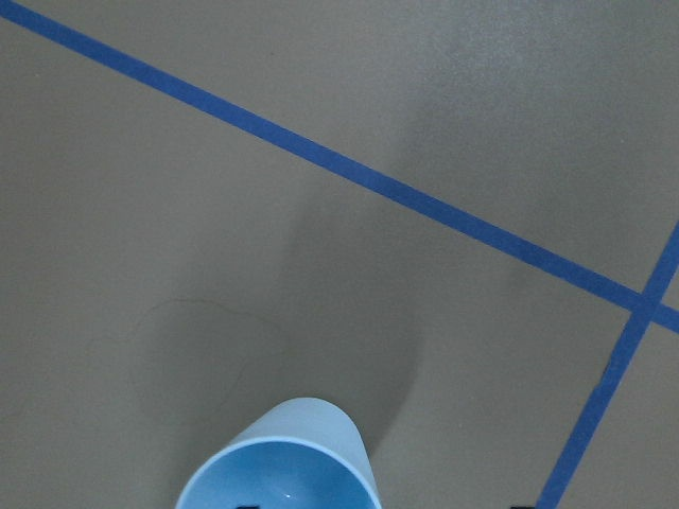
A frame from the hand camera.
What distance is pixel (411,163) from the camera at? A rough figure will do.
=> 0.25 meters
What's the camera's distance to pixel (31,270)? A rough figure will do.
=> 0.26 meters
depth of pixel (557,411)
A rough figure will do.
=> 0.24 meters
